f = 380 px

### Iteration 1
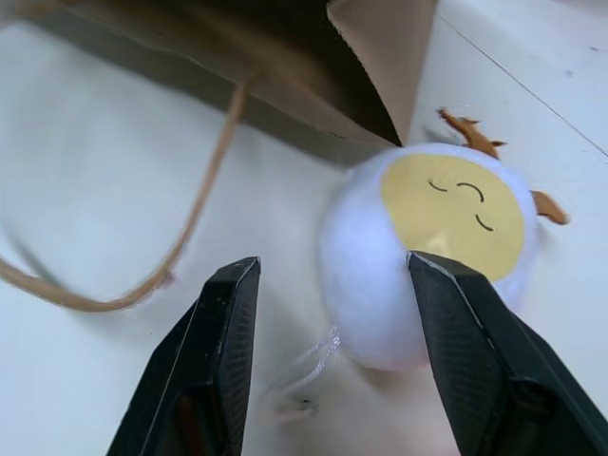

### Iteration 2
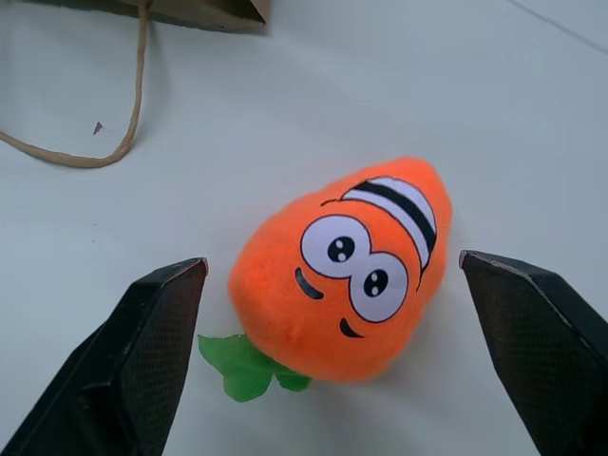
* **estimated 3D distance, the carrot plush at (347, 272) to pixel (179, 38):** 16.2 cm
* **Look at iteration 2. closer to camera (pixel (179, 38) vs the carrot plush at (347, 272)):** the carrot plush at (347, 272)
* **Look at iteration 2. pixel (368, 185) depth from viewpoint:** 13.4 cm
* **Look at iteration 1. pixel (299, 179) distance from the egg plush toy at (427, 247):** 6.9 cm
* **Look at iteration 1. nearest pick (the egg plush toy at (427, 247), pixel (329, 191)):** the egg plush toy at (427, 247)
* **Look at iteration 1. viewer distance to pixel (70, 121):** 15.9 cm
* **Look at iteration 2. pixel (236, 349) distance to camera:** 13.1 cm
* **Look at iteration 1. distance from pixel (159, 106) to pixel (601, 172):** 23.1 cm
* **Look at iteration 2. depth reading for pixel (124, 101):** 18.2 cm
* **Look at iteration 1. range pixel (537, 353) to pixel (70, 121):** 18.1 cm
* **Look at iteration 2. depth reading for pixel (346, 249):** 11.6 cm
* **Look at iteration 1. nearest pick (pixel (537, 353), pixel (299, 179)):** pixel (537, 353)
